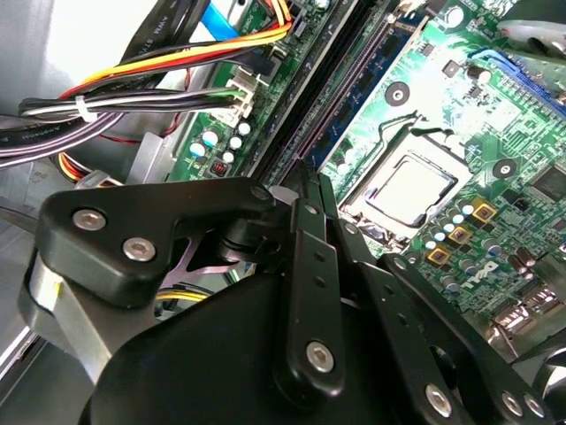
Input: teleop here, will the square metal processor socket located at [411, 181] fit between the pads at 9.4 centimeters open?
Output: yes
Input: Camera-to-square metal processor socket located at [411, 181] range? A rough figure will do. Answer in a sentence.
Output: The range from the camera to the square metal processor socket located at [411, 181] is 19 centimeters.
